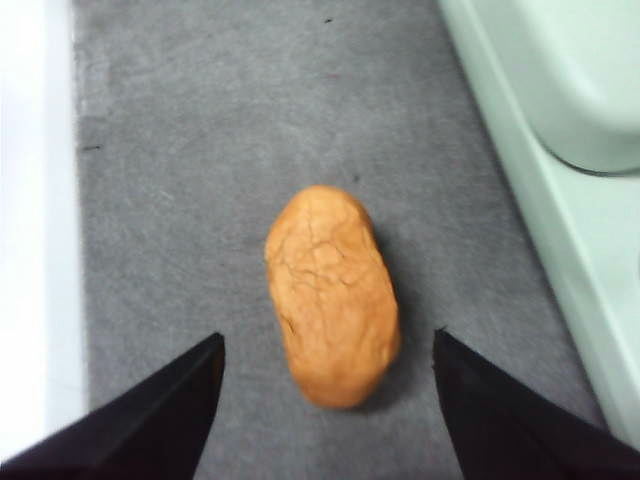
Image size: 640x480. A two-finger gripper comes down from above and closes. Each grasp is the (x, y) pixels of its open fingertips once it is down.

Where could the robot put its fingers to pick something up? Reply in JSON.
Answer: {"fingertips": [[251, 315], [402, 281]]}

